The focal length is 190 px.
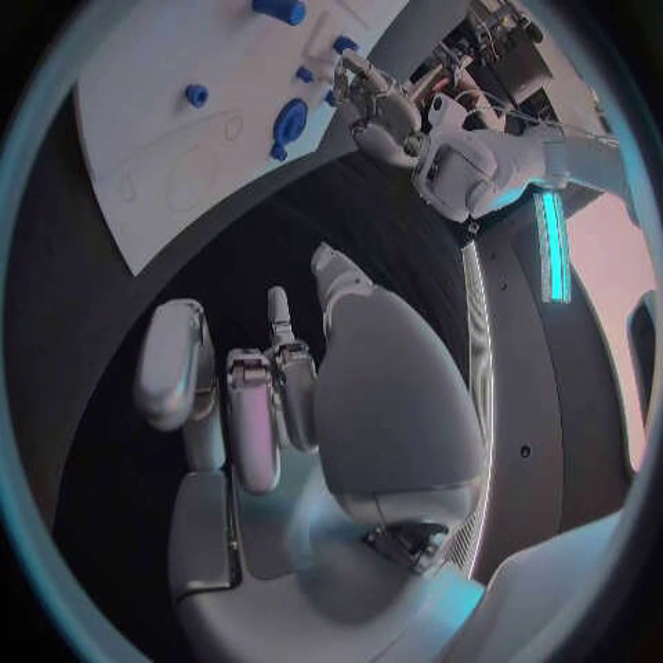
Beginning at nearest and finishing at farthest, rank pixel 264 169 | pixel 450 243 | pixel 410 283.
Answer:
1. pixel 264 169
2. pixel 410 283
3. pixel 450 243

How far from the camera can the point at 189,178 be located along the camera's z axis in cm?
13.4

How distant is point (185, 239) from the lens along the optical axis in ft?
0.665

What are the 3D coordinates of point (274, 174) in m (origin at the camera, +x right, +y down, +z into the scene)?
(-0.101, -0.240, 0.303)

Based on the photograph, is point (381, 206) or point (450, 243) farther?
point (450, 243)

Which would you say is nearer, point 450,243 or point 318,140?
point 318,140

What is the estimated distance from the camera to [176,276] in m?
0.221

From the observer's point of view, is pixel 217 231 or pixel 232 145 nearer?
pixel 232 145

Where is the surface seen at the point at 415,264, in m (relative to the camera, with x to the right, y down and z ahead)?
(0.646, -0.387, 1.238)

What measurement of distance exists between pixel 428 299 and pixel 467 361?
2.101 feet

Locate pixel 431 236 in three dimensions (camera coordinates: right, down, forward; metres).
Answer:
(1.041, -0.745, 1.587)

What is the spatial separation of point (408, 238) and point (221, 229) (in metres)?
1.367

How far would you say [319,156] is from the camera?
0.407 metres

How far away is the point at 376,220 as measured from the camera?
1116mm

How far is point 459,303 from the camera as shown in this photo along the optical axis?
1545mm

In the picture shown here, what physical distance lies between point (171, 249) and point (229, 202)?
0.364ft

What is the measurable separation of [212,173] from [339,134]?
393 millimetres

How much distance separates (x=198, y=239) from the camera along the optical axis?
0.757ft

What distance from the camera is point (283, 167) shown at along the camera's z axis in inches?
12.28

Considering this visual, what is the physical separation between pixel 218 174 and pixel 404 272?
3.785 ft

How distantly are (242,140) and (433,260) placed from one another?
1.675 meters

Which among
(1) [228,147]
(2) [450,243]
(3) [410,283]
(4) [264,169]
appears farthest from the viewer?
(2) [450,243]

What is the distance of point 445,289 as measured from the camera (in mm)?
1431
